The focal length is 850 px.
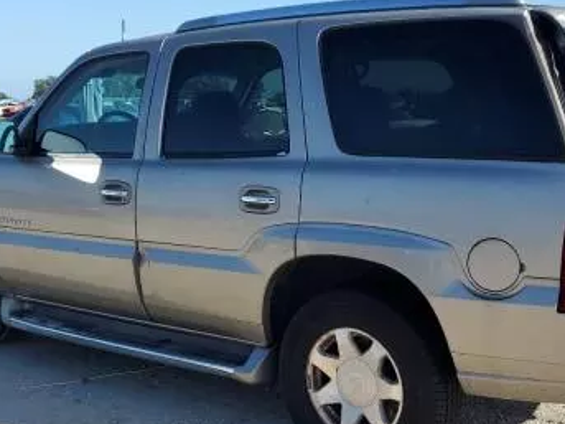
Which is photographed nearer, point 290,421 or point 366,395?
point 366,395

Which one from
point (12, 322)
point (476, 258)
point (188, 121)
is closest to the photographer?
point (476, 258)

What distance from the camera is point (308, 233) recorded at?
3674 mm

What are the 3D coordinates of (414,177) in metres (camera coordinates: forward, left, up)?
(3.39, -0.53, 0.14)

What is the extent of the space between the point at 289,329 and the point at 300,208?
1.84ft

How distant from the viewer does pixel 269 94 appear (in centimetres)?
402

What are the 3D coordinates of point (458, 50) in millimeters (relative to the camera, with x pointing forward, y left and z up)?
(3406, -707, 646)

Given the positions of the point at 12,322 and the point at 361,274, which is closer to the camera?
the point at 361,274

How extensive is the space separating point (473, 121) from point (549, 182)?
0.42 meters

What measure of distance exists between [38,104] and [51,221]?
0.72 metres

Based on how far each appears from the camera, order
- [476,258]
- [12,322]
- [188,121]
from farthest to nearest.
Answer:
[12,322] > [188,121] > [476,258]

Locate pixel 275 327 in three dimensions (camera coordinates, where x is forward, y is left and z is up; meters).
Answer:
(4.08, 0.03, -0.55)

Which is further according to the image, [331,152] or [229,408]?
[229,408]

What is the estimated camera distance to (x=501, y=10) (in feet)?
10.9

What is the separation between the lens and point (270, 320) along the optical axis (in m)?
4.05

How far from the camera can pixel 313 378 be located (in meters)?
3.81

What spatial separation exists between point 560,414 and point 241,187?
2040 mm

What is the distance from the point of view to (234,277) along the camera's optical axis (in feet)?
13.1

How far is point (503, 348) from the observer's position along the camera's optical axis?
323 cm

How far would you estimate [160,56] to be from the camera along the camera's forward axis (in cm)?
449

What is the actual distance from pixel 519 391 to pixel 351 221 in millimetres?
964

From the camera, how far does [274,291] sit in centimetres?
396

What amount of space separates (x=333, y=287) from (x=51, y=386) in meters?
2.02
